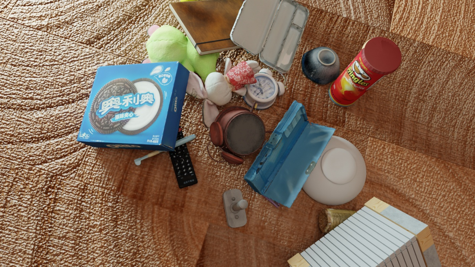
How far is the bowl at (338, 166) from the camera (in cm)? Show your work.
Edge pixels: (355, 146), (321, 203)
Actual size ≈ 16.3 cm
Size in the image = √((355 - 321)² + (203 - 146)²) = 66 px
Focal length ≈ 340 px
Depth = focal length · actual size / size in the image = 340 · 16.3 / 66 = 84.0 cm
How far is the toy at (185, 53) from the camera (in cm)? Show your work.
Edge pixels: (147, 40), (216, 65)
Actual size ≈ 18.4 cm
Size in the image = √((216 - 147)² + (65 - 40)²) = 73 px
Depth = focal length · actual size / size in the image = 340 · 18.4 / 73 = 85.7 cm
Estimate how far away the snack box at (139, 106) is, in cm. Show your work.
Edge pixels: (85, 109), (182, 109)
Actual size ≈ 22.3 cm
Size in the image = 182 - 85 = 97 px
Depth = focal length · actual size / size in the image = 340 · 22.3 / 97 = 78.2 cm
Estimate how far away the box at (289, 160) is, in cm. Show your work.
Edge pixels: (303, 105), (252, 188)
Actual size ≈ 22.9 cm
Size in the image = √((303 - 252)² + (188 - 105)²) = 97 px
Depth = focal length · actual size / size in the image = 340 · 22.9 / 97 = 80.3 cm
